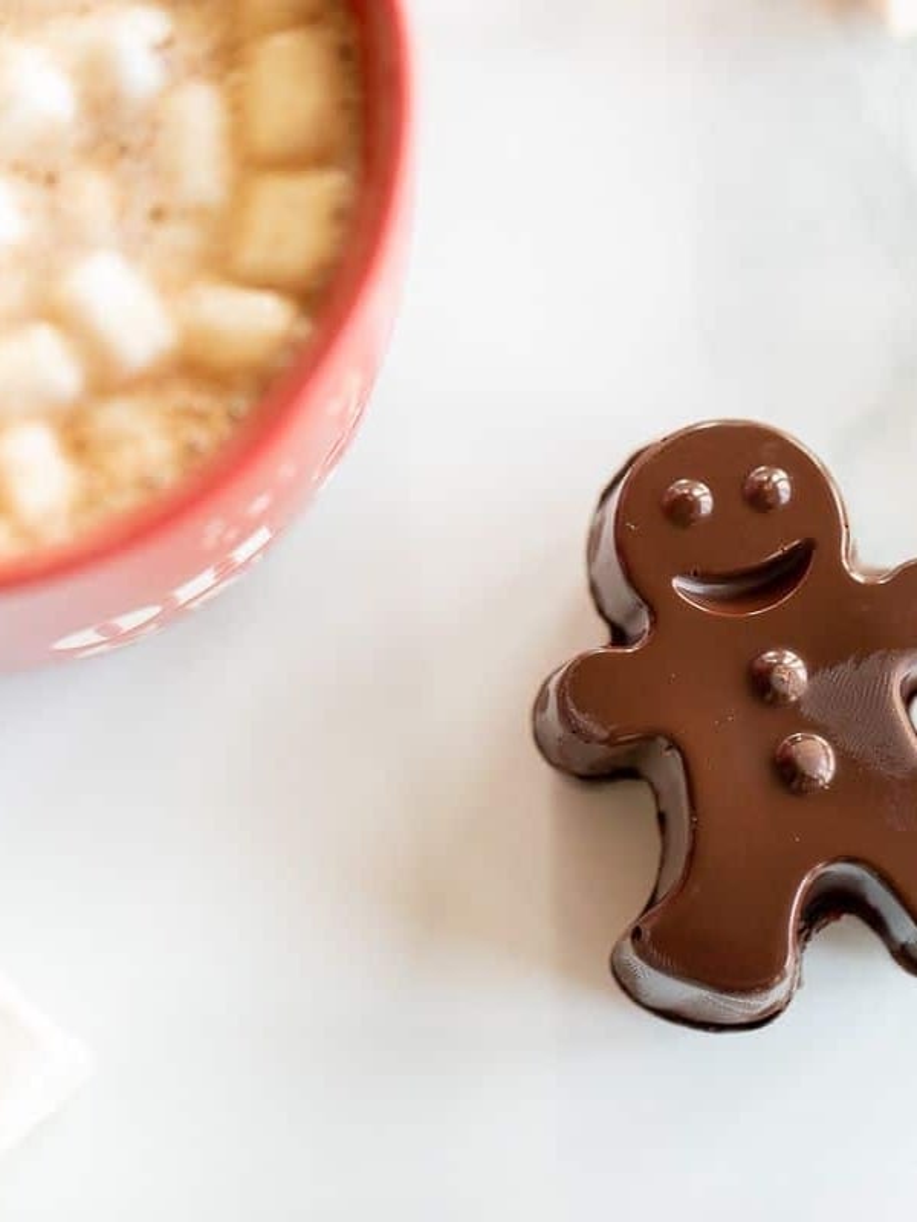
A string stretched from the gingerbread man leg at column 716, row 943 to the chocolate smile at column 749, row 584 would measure 48 mm.
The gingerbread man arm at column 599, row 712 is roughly 15 mm across.
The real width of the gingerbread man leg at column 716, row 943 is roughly 20 mm.
